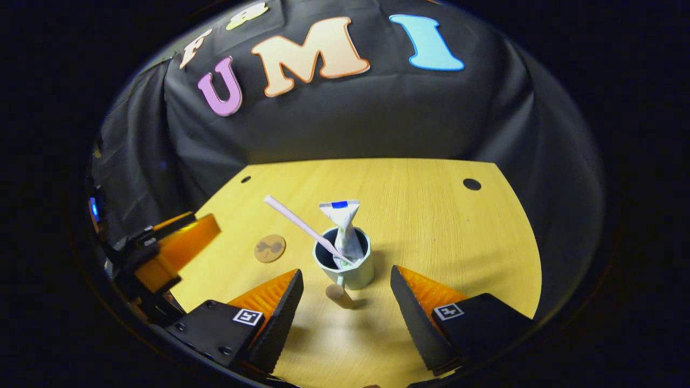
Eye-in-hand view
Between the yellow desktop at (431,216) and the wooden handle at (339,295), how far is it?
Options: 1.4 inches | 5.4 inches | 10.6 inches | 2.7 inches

10.6 inches

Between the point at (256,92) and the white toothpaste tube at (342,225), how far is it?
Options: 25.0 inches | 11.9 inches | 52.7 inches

25.0 inches

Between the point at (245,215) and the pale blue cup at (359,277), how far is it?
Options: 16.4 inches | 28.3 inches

16.4 inches

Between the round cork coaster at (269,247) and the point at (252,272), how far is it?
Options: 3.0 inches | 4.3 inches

3.0 inches

